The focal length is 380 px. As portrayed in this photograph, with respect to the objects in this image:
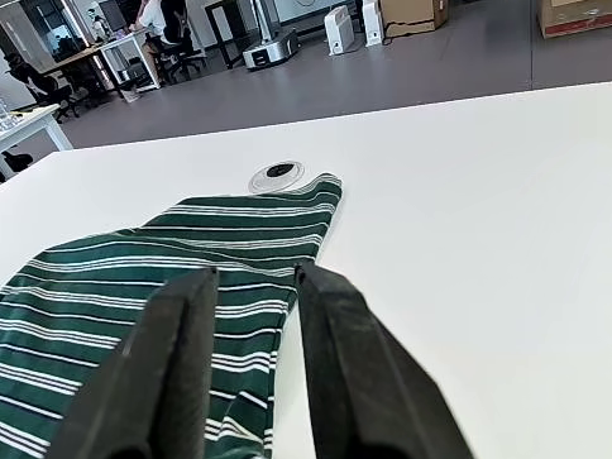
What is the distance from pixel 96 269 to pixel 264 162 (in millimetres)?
205

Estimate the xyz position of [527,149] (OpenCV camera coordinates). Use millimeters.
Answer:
(165, -60, 305)

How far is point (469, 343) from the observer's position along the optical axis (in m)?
0.198

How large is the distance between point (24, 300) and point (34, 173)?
0.500 meters

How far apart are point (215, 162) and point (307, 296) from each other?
0.412 meters

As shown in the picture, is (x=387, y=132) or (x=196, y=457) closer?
(x=196, y=457)

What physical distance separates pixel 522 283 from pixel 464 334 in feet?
0.146

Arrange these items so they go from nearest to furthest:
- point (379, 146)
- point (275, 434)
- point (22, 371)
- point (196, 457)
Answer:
point (196, 457), point (275, 434), point (22, 371), point (379, 146)

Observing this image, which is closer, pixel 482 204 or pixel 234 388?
pixel 234 388

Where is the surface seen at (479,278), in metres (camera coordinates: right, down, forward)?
(0.097, 0.028, 0.227)

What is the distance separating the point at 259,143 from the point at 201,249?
203 millimetres

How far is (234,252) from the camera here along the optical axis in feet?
1.009

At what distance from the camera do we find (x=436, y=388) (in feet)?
0.210

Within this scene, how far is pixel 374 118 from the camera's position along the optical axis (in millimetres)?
426

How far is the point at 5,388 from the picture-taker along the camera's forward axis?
0.809ft

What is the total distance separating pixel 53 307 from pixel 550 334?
350 millimetres

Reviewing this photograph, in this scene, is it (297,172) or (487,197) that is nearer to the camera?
(487,197)

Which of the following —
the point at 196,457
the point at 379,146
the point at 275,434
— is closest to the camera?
the point at 196,457

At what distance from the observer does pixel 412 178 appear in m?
0.321

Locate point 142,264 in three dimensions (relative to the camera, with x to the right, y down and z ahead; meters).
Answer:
(-0.141, 0.031, 0.318)

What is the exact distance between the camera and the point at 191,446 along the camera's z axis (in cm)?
6.7

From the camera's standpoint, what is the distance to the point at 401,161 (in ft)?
1.133

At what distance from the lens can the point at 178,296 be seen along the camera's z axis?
73mm
